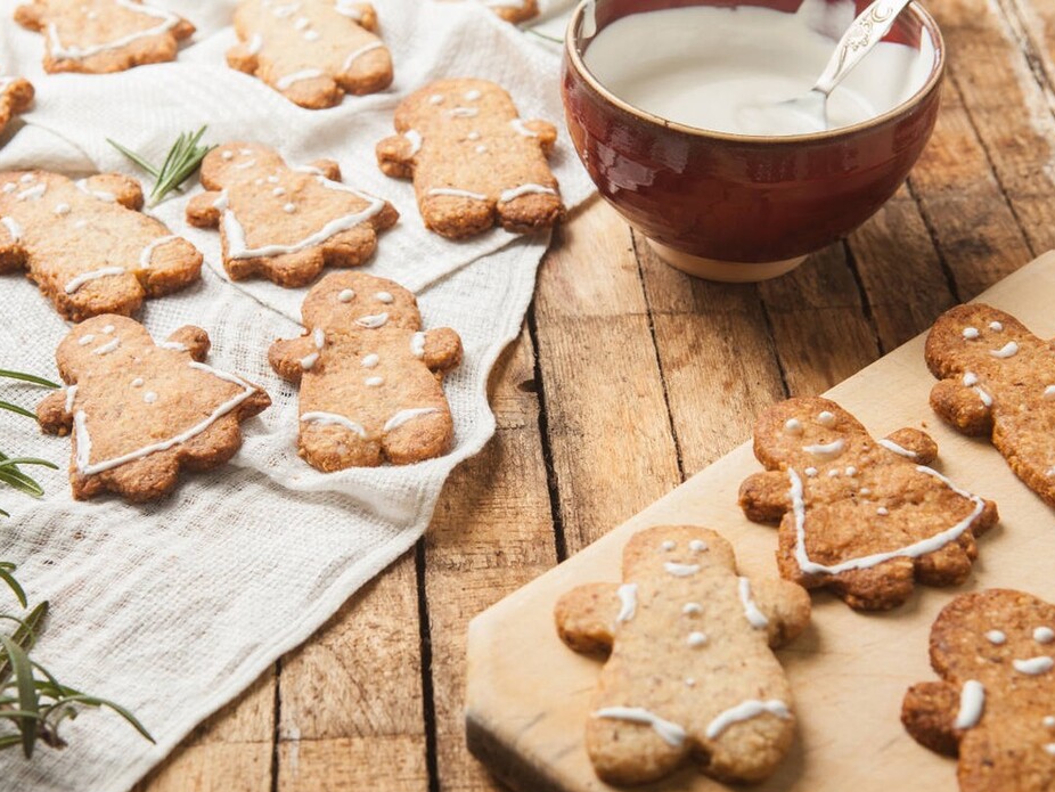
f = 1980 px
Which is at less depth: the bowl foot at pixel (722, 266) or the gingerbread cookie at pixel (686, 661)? the gingerbread cookie
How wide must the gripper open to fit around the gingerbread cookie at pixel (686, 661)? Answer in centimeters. ~7.0 centimeters
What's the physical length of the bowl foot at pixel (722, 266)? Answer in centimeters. ~5.3 centimeters
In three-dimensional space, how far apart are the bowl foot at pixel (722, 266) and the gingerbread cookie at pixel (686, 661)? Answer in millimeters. ~192 millimeters
